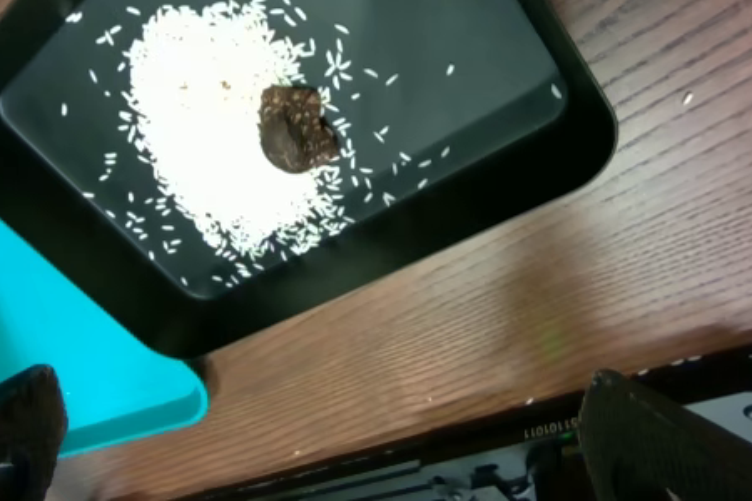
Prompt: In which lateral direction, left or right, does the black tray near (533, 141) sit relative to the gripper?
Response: right

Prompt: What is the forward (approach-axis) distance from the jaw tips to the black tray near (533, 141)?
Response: about 0.157 metres

